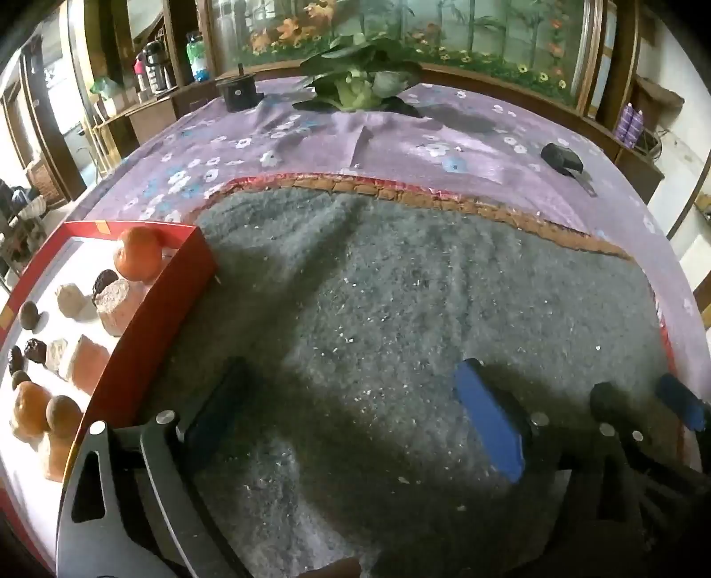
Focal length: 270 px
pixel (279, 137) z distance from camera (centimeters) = 26.7
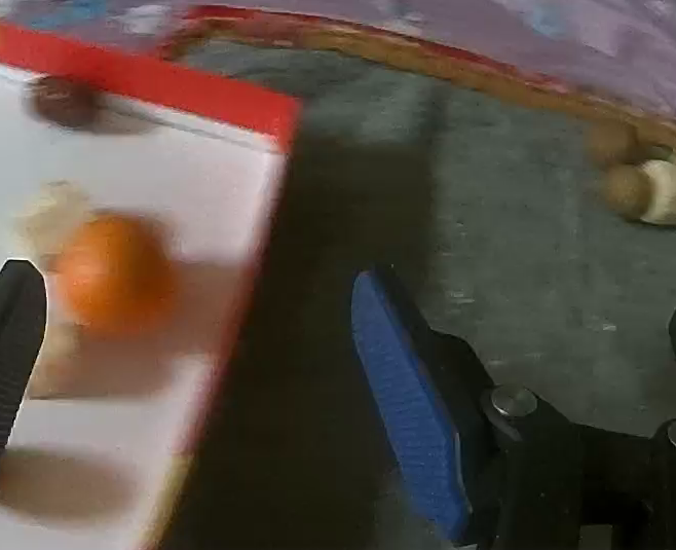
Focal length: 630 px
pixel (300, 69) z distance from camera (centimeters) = 25.1
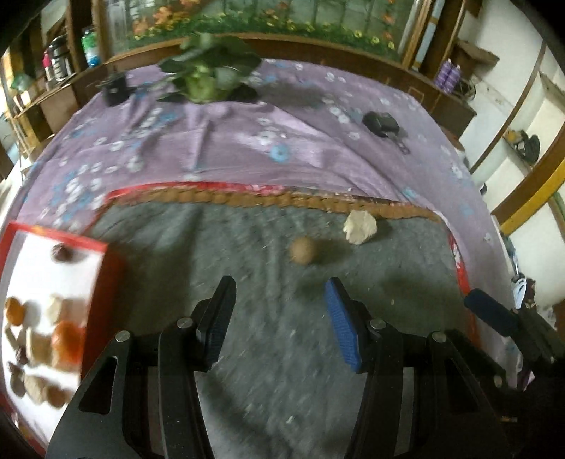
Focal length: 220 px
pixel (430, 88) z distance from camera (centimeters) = 85.9
